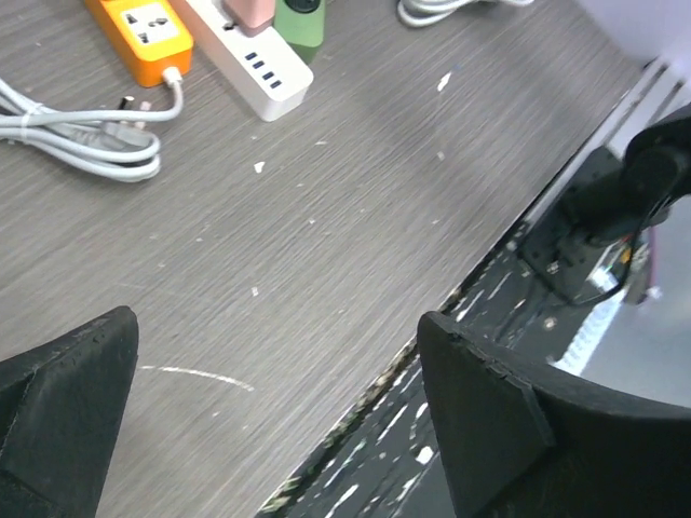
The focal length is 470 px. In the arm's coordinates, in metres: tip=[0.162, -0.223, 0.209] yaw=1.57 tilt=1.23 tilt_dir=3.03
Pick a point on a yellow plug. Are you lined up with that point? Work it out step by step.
Yellow plug: pixel (148, 35)
Where the gripper would land if it went straight down: (196, 377)
Error right in the image: about -0.058 m
Error up in the image: about 0.249 m
Image right, in the arm's axes = (cos(yaw), sin(yaw)) = (cos(1.57), sin(1.57)) = (0.001, 1.000)
Image up, in the arm's axes = (-sin(yaw), cos(yaw)) = (-1.000, 0.001)
Move = error right * image right + error up * image up = -0.058 * (0.001, 1.000) + 0.249 * (-1.000, 0.001) = (-0.249, -0.058) m
Target = tip + move = (0.162, -0.223) + (-0.249, -0.058) = (-0.087, -0.281) m
Length of the move = sqrt((-0.249)^2 + (-0.058)^2) = 0.256 m
Lined up (within 0.02 m)? 0.256 >= 0.02, so no
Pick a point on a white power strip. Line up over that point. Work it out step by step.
White power strip: pixel (269, 76)
Where the gripper would land if it went straight down: (196, 377)
Error right in the image: about 0.040 m
Error up in the image: about 0.238 m
Image right, in the arm's axes = (cos(yaw), sin(yaw)) = (cos(1.57), sin(1.57)) = (0.001, 1.000)
Image up, in the arm's axes = (-sin(yaw), cos(yaw)) = (-1.000, 0.001)
Move = error right * image right + error up * image up = 0.040 * (0.001, 1.000) + 0.238 * (-1.000, 0.001) = (-0.238, 0.040) m
Target = tip + move = (0.162, -0.223) + (-0.238, 0.040) = (-0.076, -0.183) m
Length of the move = sqrt((-0.238)^2 + 0.040^2) = 0.241 m
Lined up before moving (within 0.02 m)? 0.241 >= 0.02, so no
